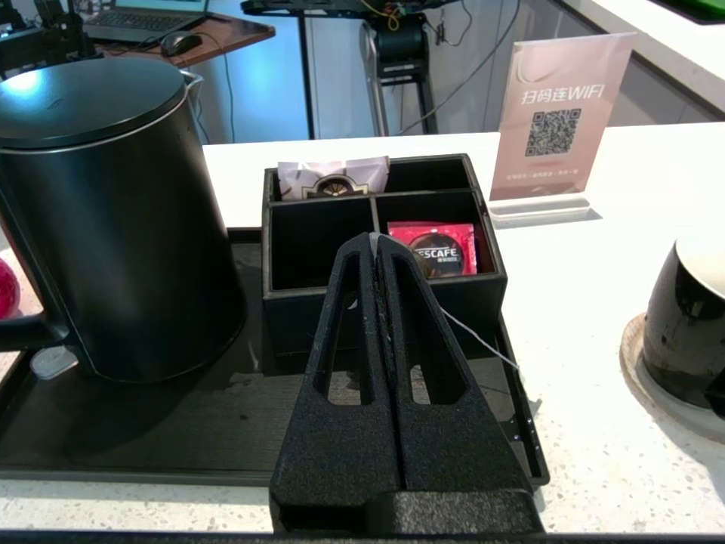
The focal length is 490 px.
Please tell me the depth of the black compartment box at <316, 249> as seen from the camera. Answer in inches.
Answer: 16 inches
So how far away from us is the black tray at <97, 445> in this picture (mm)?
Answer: 313 millimetres
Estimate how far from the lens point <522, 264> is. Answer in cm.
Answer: 44 centimetres
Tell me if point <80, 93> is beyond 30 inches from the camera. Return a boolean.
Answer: false
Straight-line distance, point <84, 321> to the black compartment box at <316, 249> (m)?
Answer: 0.18 metres
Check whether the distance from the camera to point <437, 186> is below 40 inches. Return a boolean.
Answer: true
